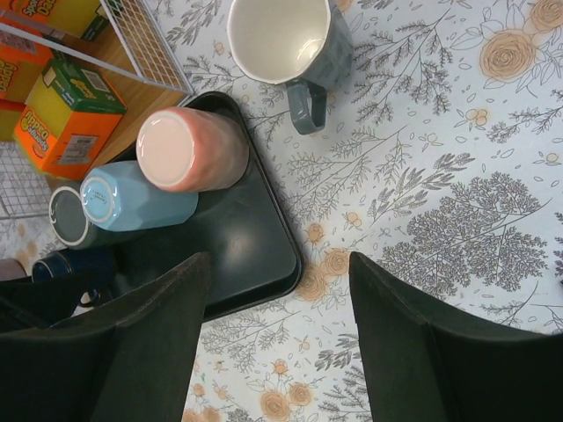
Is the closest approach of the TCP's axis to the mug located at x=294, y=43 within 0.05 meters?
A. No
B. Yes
B
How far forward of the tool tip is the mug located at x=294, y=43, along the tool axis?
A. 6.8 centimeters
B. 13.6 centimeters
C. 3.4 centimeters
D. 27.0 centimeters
D
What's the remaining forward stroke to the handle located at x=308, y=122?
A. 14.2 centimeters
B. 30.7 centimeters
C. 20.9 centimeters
A
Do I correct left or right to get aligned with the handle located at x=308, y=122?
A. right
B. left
A
